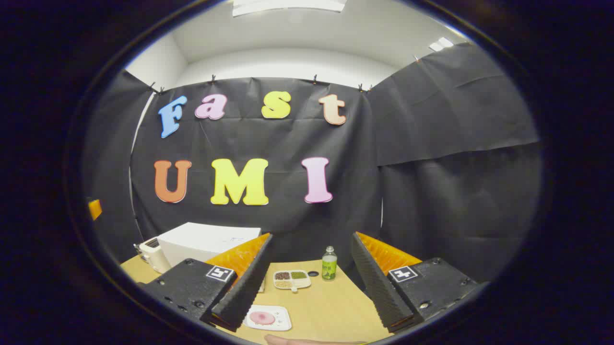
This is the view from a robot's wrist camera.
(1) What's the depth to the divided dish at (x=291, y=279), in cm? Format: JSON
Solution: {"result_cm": 54}
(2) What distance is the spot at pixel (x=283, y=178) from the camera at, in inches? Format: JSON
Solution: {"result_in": 35}
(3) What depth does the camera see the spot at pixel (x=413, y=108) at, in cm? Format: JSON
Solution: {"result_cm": 66}
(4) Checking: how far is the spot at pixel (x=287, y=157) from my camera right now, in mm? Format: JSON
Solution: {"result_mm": 901}
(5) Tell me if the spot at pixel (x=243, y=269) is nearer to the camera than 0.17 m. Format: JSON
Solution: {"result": true}
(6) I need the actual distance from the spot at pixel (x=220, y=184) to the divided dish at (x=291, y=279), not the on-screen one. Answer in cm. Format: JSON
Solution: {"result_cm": 68}
